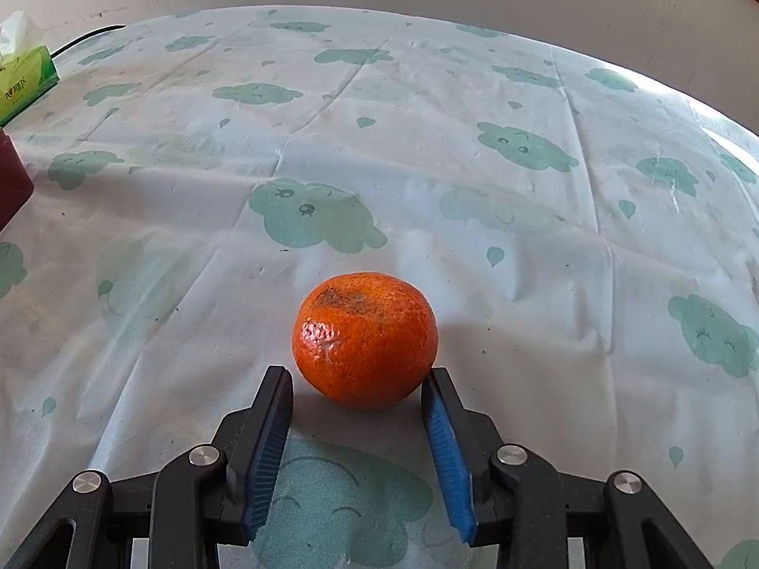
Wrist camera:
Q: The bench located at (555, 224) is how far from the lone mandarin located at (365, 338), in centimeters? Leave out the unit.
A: 12.0
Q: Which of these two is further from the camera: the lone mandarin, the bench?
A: bench
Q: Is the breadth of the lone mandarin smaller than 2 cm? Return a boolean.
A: False
